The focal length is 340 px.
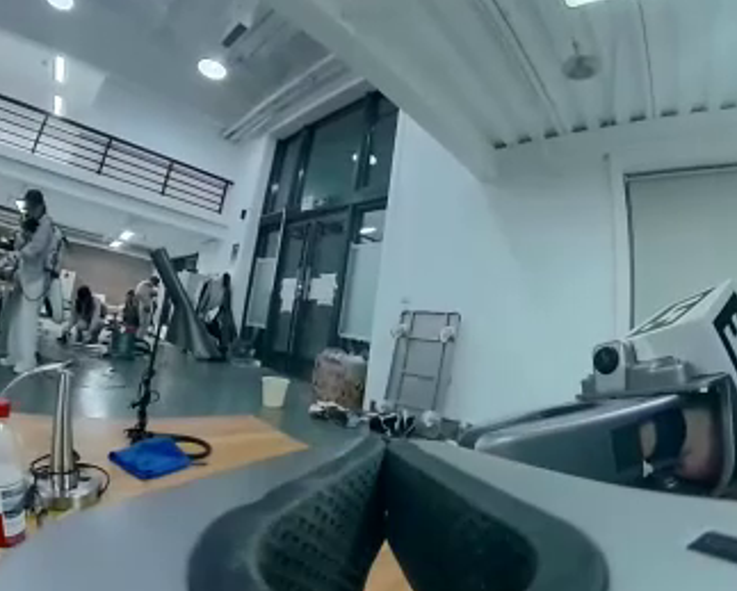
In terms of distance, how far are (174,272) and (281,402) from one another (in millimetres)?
2780

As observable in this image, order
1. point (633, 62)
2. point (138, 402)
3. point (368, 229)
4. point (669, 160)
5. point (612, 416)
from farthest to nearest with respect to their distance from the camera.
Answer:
1. point (368, 229)
2. point (669, 160)
3. point (633, 62)
4. point (138, 402)
5. point (612, 416)

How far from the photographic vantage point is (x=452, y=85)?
7.055ft

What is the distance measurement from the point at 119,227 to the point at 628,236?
6.675m

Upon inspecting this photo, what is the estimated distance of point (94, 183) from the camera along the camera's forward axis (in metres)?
4.401

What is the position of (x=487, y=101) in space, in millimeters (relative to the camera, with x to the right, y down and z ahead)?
(890, -1461, 2283)

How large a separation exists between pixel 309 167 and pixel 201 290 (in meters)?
2.682

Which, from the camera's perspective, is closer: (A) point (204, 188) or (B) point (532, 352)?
(B) point (532, 352)

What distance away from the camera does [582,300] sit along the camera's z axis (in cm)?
238.6

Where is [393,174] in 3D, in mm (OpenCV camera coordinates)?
(279, -1370, 3739)

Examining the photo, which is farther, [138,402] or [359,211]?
[359,211]

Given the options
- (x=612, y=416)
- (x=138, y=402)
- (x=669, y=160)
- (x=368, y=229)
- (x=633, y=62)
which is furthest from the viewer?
(x=368, y=229)

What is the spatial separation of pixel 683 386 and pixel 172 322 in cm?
94.3

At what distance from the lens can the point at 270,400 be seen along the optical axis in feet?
10.806

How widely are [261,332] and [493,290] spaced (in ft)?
12.656

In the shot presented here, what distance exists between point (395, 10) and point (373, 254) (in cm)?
294.4

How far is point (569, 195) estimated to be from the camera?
8.334 feet

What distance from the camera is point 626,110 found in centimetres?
201.5

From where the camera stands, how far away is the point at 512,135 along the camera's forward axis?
269.7 cm

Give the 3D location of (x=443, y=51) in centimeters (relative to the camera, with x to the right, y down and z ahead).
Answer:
(46.3, -152.5, 183.0)

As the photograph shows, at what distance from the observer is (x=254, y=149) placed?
19.394 feet

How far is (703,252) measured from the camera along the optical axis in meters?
1.935
